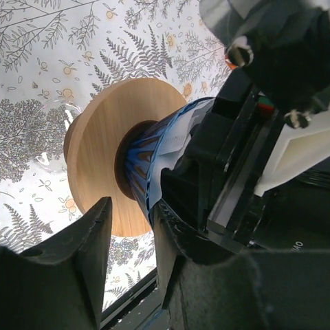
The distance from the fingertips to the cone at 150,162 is 26 millimetres.
